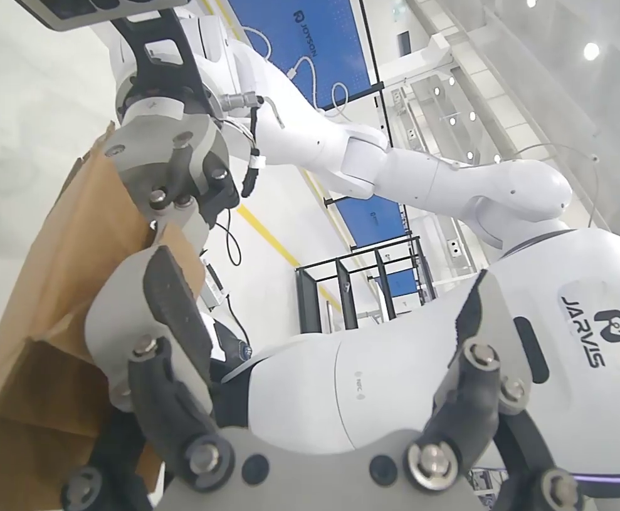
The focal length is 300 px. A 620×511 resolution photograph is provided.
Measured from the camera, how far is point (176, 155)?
0.152 metres

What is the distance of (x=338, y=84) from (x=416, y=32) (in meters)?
3.651

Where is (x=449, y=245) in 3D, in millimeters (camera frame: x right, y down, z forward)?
(2315, -161, 4860)

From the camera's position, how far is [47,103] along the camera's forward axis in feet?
1.121

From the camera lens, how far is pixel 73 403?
3.31 inches

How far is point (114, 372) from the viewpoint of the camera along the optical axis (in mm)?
80

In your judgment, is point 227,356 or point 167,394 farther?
point 227,356

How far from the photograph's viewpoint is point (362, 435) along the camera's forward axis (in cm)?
41.0

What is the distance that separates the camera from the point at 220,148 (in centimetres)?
18.2

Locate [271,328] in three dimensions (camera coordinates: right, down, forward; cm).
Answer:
(-25.5, 48.7, 201.1)

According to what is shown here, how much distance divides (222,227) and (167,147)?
1.653 m

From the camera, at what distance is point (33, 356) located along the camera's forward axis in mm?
76

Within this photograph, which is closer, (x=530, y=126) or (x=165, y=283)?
(x=165, y=283)

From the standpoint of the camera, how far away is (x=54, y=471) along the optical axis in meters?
0.079

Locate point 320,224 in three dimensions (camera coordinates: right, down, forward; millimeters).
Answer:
(134, -388, 3793)

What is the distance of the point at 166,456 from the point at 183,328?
41 millimetres

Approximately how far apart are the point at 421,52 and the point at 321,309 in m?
4.826

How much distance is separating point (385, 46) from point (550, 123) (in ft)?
10.195

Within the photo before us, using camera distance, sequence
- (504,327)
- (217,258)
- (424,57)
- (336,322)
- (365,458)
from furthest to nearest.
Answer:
(424,57)
(336,322)
(217,258)
(504,327)
(365,458)

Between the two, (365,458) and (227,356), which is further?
(227,356)

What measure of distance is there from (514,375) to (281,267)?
7.753 feet

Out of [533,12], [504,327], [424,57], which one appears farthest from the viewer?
[424,57]

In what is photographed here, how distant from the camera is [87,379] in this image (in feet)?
0.294
